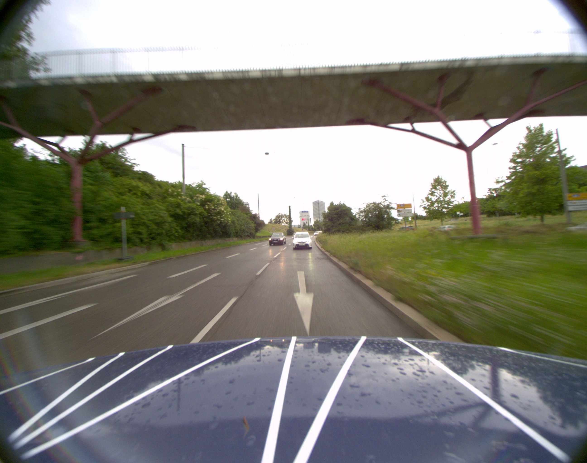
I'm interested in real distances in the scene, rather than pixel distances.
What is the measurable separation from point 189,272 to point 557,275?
11023mm

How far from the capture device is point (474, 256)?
6.55m

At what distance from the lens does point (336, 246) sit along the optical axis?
567 inches

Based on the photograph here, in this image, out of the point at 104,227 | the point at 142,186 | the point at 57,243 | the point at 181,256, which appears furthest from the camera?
the point at 142,186

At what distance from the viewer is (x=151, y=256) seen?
12877 millimetres

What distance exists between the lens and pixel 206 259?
1388 cm

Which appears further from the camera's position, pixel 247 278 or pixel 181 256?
pixel 181 256

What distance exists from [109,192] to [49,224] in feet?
19.3

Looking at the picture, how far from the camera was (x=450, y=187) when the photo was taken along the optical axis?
44700 mm

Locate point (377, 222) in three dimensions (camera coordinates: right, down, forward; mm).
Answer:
(10450, -1414, 25995)

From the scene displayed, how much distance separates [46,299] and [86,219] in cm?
718

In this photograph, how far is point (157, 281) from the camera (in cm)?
764

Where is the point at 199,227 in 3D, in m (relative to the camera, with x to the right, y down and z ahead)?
(-9.42, -0.61, 20.41)

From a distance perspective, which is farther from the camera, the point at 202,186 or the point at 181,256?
the point at 202,186

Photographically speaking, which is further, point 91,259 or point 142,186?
point 142,186

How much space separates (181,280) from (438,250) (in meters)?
9.99

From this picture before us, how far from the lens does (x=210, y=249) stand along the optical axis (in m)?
19.1

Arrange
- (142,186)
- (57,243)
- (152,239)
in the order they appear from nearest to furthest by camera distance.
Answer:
1. (57,243)
2. (152,239)
3. (142,186)

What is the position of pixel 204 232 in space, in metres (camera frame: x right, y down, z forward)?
(-9.52, -0.08, 21.85)

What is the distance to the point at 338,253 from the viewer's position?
36.0 feet

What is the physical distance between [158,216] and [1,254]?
7.90m

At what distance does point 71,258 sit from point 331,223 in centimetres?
2390

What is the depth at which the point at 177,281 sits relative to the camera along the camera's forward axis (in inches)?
298
